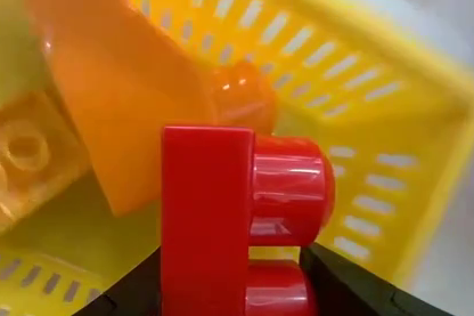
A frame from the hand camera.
Give me the fingertip distance to the red block at <234, 261>. Round it.
0.03m
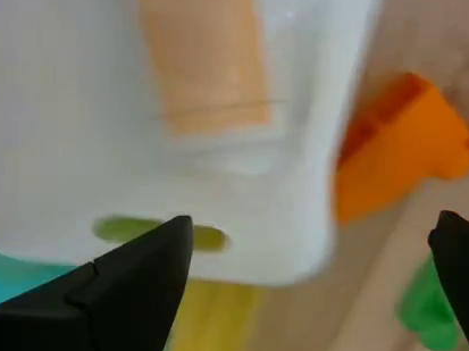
Give me the fingertip distance to the flat orange card at <202, 48>. Round it.
0.10m
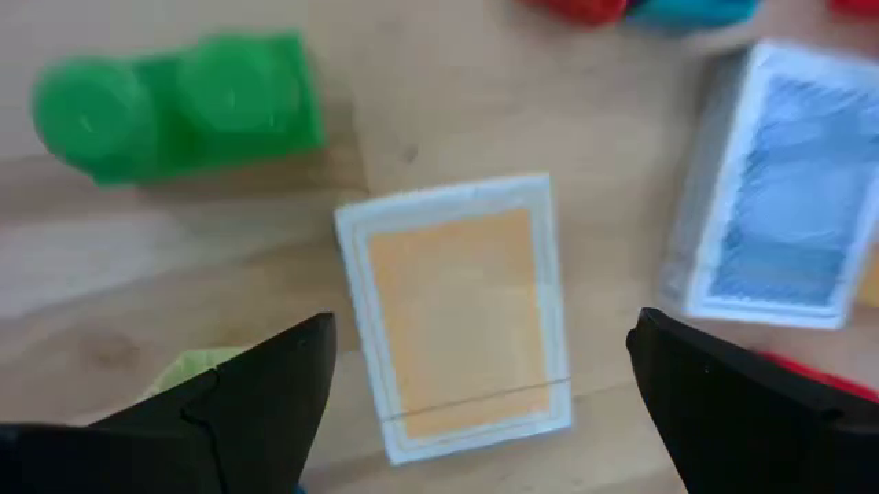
Give me the fingertip distance to the blue card at <783, 206>. Round it.
0.12m
